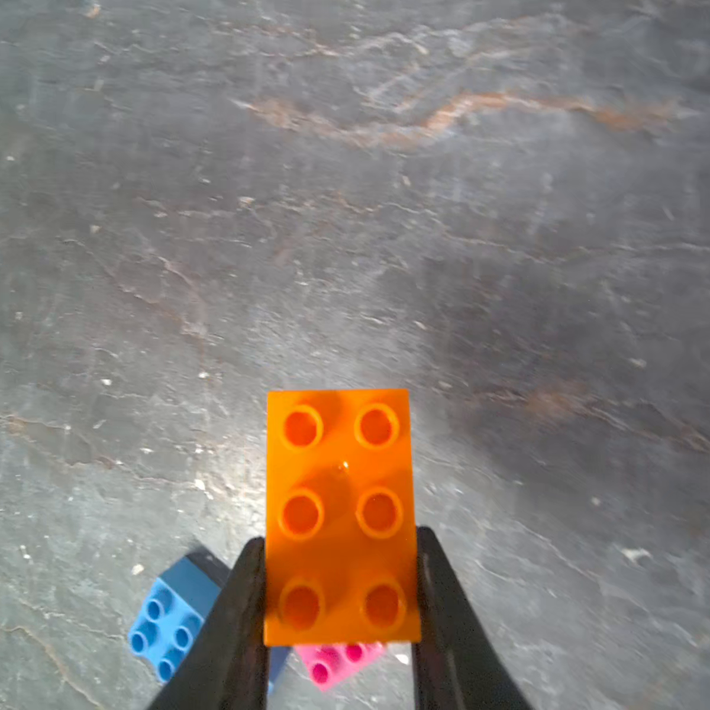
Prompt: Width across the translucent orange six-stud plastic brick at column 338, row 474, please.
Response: 3.1 cm

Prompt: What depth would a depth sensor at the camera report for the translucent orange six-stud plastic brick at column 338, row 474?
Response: 8.6 cm

